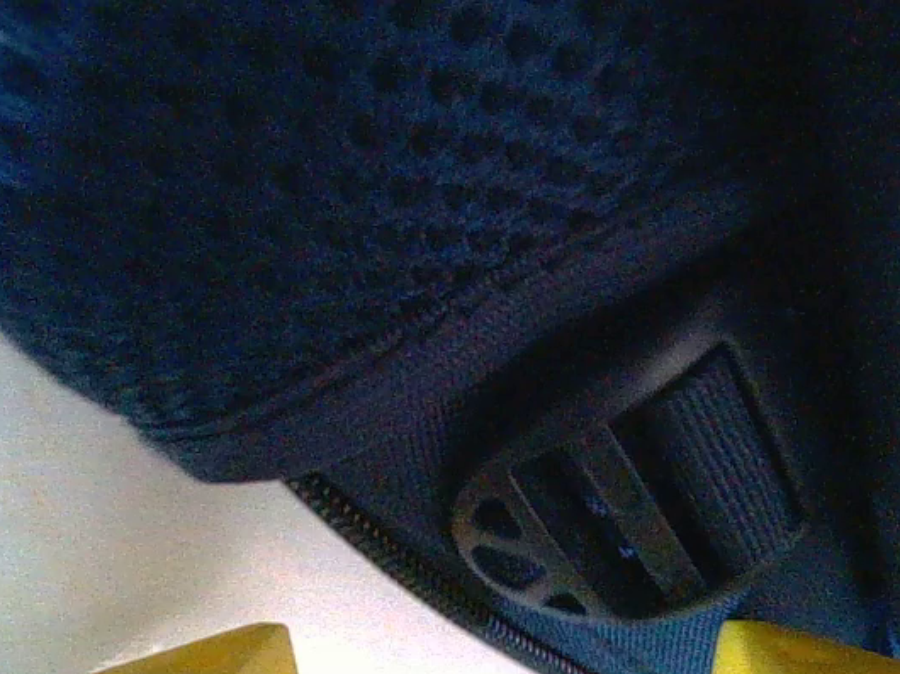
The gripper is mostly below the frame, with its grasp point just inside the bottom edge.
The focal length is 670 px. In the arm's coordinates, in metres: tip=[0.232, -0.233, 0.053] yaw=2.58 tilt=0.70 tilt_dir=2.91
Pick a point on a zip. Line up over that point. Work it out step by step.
Zip: pixel (325, 499)
Spot straight below the gripper: (447, 613)
Error right in the image ~ -0.017 m
Error up in the image ~ 0.021 m
Image right, in the arm's axes = (cos(yaw), sin(yaw)) = (cos(2.58), sin(2.58)) = (-0.846, 0.533)
Image up, in the arm's axes = (-sin(yaw), cos(yaw)) = (-0.533, -0.846)
Move = error right * image right + error up * image up = -0.017 * (-0.846, 0.533) + 0.021 * (-0.533, -0.846) = (0.003, -0.027) m
Target = tip + move = (0.232, -0.233) + (0.003, -0.027) = (0.235, -0.260) m
Length of the move = sqrt(0.003**2 + (-0.027)**2) = 0.027 m
Already lined up (within 0.02 m)? 0.027 >= 0.02, so no
